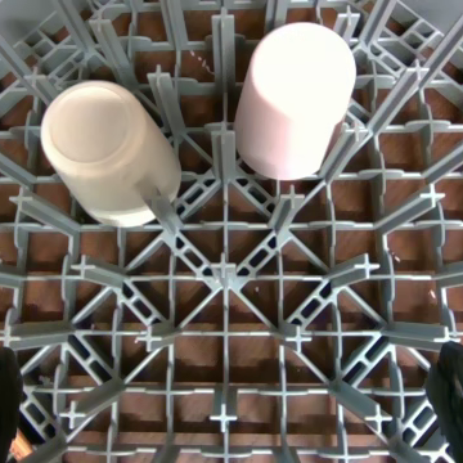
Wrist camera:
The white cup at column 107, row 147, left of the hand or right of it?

Left.

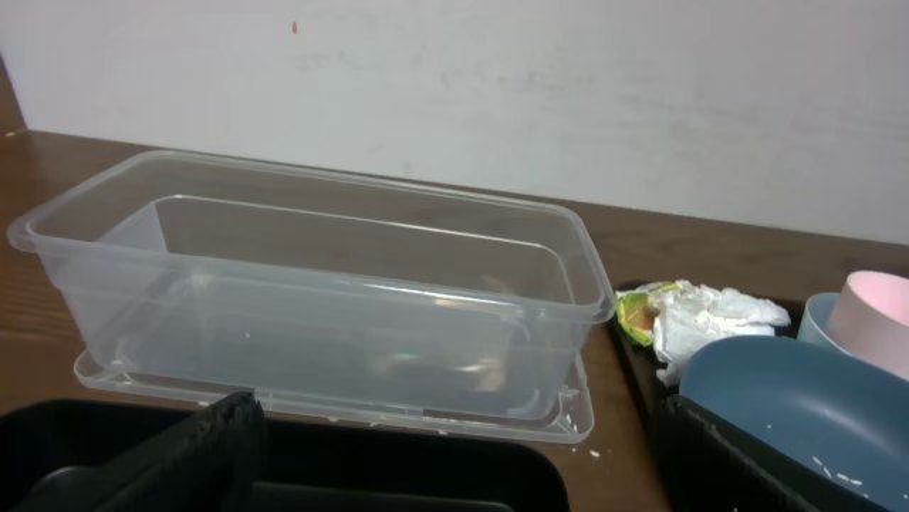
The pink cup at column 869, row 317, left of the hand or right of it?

Right.

